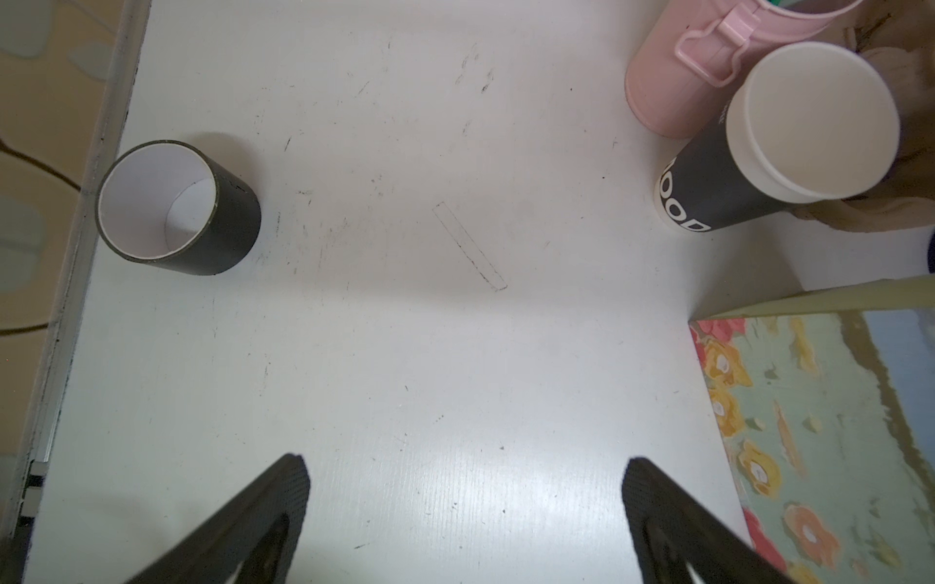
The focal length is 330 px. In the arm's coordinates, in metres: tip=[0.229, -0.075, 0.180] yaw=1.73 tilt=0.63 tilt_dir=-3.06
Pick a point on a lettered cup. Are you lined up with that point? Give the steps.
Lettered cup: pixel (719, 192)
Where the gripper would land if lowered vertically: (452, 396)
Offset right in the picture ≈ 0.178 m
Offset up in the picture ≈ 0.131 m
Picture right, in the arm's axes = (cos(yaw), sin(yaw)) = (cos(1.73), sin(1.73)) = (-0.159, 0.987)
Picture up, in the arm's axes = (-sin(yaw), cos(yaw)) = (-0.987, -0.159)
Move = offset right × picture right + offset up × picture up = 0.178 × (-0.159, 0.987) + 0.131 × (-0.987, -0.159) = (-0.158, 0.155) m
Target = tip + move = (0.229, -0.075) + (-0.158, 0.155) = (0.071, 0.080) m
Length of the move = √((-0.158)² + 0.155²) = 0.221 m
Lined up (within 0.02 m)? 0.221 ≥ 0.02, so no
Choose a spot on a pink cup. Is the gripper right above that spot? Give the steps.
Pink cup: pixel (658, 85)
Where the gripper would land if lowered vertically: (452, 396)
Offset right in the picture ≈ 0.166 m
Offset up in the picture ≈ 0.231 m
Picture right, in the arm's axes = (cos(yaw), sin(yaw)) = (cos(1.73), sin(1.73)) = (-0.159, 0.987)
Picture up, in the arm's axes = (-sin(yaw), cos(yaw)) = (-0.987, -0.159)
Move = offset right × picture right + offset up × picture up = 0.166 × (-0.159, 0.987) + 0.231 × (-0.987, -0.159) = (-0.254, 0.127) m
Target = tip + move = (0.229, -0.075) + (-0.254, 0.127) = (-0.025, 0.052) m
Length of the move = √((-0.254)² + 0.127²) = 0.284 m
Lined up (within 0.02 m)? 0.284 ≥ 0.02, so no
